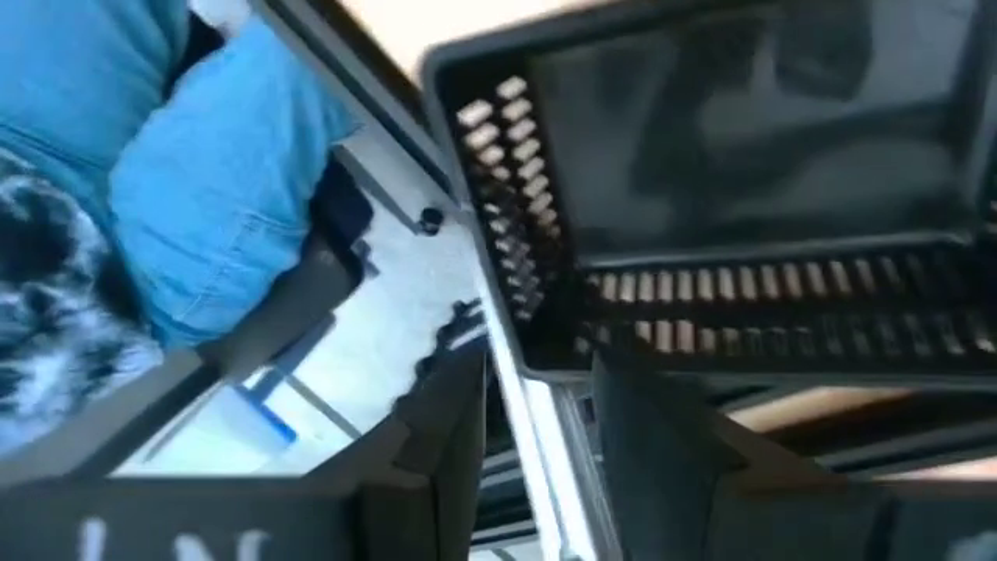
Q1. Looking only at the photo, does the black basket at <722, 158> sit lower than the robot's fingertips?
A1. no

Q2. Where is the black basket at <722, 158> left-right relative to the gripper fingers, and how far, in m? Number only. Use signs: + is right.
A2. 0.07

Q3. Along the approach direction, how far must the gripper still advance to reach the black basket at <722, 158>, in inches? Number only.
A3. 4

